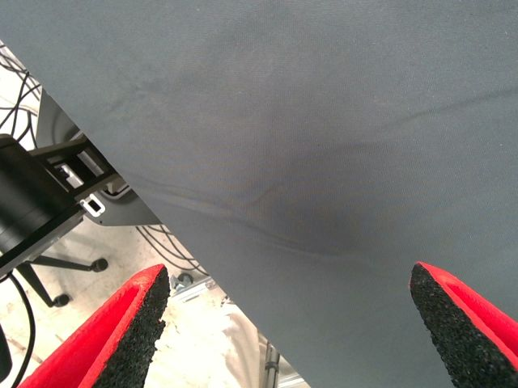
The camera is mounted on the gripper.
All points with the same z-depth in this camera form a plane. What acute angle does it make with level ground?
25 deg

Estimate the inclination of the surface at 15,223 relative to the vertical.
56 deg

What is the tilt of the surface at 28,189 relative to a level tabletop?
74 deg

